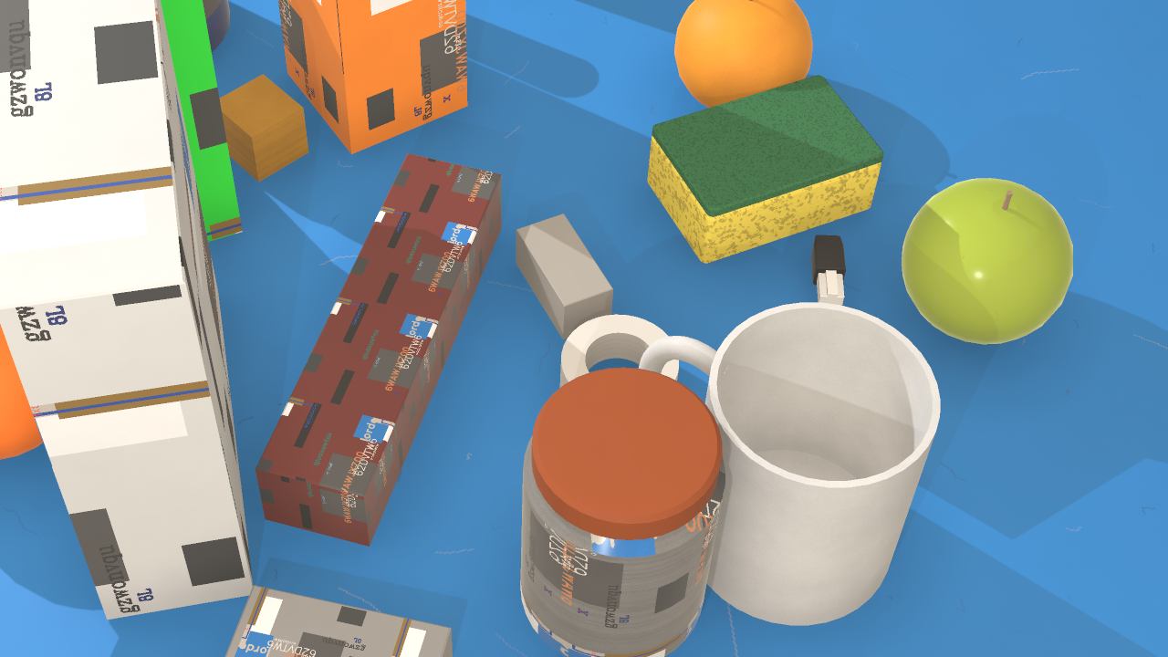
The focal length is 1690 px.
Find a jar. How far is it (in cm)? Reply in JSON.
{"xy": [620, 514], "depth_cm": 60.5}
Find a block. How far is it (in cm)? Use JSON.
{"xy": [263, 127], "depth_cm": 83.5}
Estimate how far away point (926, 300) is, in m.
0.778
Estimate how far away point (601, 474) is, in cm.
61.5
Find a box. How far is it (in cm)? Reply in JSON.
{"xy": [381, 352], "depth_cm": 73.9}
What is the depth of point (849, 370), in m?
0.706
